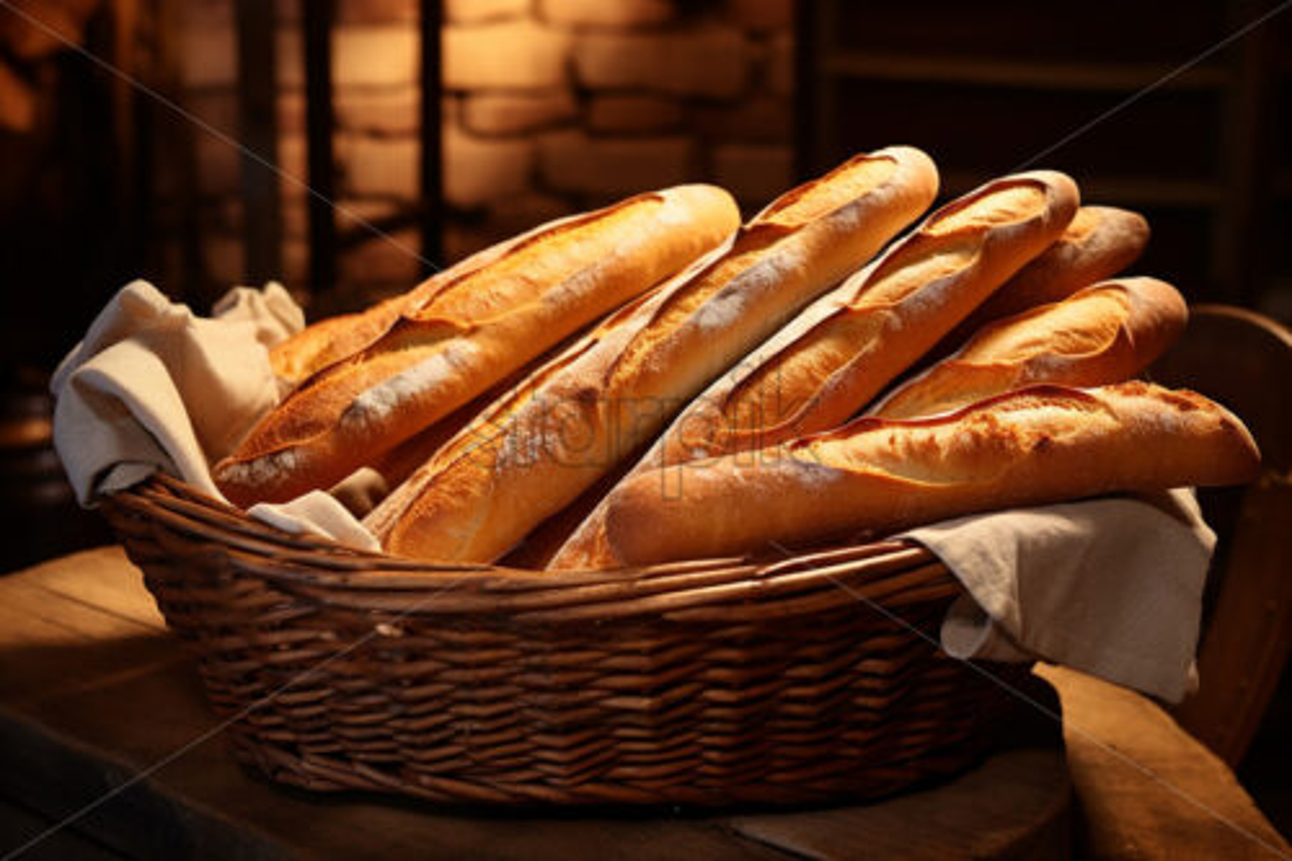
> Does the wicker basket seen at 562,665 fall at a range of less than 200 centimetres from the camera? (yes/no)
Yes.
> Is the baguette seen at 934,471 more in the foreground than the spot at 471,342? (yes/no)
Yes.
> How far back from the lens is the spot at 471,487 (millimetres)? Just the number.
1038
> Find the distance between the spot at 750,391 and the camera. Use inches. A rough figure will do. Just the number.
42
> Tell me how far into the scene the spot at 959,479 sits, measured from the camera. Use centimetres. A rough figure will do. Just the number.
95
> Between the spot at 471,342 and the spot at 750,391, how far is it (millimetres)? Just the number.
188
